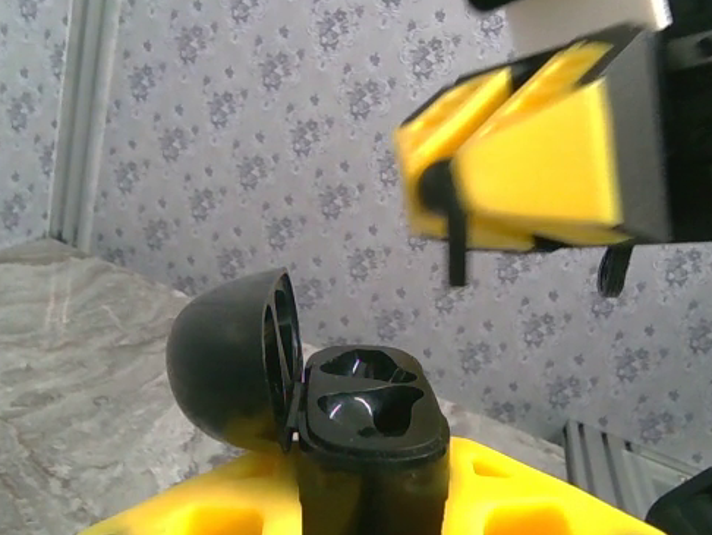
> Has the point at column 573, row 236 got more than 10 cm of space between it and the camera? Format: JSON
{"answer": true}
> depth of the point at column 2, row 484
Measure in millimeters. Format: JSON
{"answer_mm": 405}
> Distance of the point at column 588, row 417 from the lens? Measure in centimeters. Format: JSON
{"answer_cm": 71.2}
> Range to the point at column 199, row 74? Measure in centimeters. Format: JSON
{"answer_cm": 72.3}
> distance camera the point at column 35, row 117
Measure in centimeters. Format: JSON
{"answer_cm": 71.5}
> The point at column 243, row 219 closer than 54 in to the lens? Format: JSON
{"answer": true}
